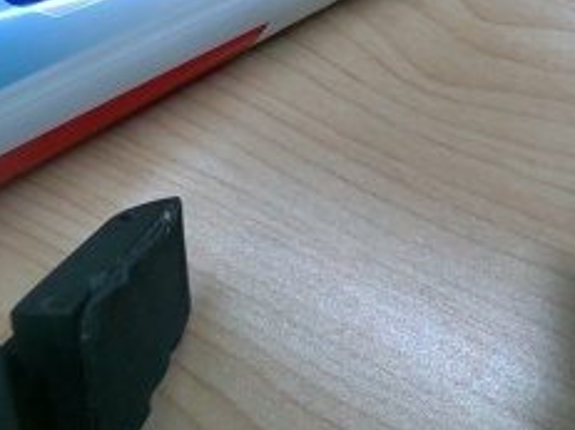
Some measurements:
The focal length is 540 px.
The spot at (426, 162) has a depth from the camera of 0.117 m.
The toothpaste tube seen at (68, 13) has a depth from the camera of 0.107 m.
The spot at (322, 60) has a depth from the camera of 0.134 m.
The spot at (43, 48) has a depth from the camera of 0.106 m.
